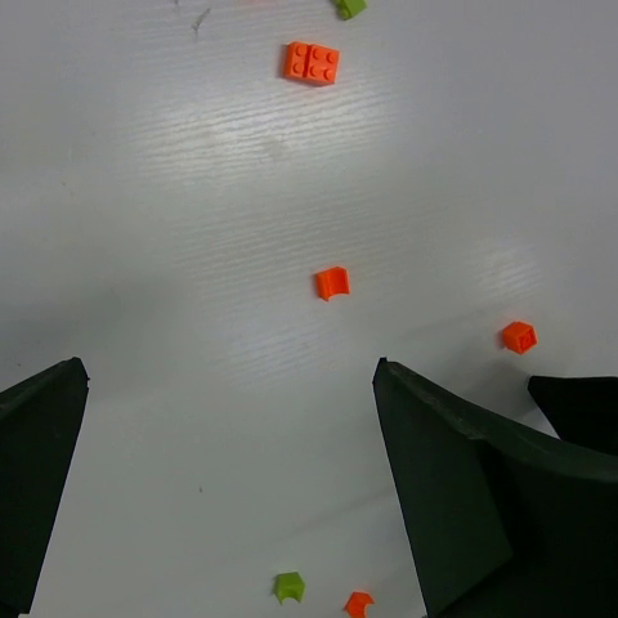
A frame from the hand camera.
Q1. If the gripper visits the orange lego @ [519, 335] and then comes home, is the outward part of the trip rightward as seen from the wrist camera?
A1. yes

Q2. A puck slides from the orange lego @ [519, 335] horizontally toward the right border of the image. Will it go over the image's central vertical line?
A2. no

